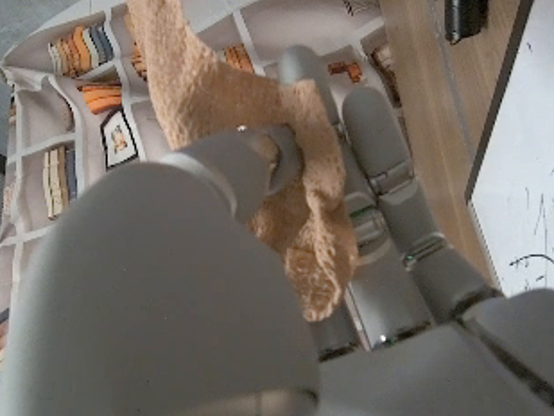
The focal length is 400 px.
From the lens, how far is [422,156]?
62.4cm

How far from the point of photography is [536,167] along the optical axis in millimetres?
259

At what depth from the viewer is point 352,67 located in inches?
31.36

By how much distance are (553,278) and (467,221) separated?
0.672ft

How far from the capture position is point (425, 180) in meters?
0.621

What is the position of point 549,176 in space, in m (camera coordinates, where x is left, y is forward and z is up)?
(-0.163, 0.244, 0.016)

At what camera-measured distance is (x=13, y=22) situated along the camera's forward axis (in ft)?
3.931

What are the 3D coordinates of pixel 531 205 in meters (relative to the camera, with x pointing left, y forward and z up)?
(-0.171, 0.271, 0.000)

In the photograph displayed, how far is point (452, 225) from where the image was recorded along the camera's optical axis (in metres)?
0.507

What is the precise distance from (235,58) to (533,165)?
71.0cm

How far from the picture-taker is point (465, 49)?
39.1 centimetres

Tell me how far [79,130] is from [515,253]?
2.940 feet

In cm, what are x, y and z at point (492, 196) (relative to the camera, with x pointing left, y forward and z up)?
(-17.9, 33.6, 0.7)

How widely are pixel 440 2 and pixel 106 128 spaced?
694 millimetres

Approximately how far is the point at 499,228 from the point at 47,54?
1.065 m

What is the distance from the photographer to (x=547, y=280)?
25.8 centimetres

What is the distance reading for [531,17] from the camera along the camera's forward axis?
245 mm
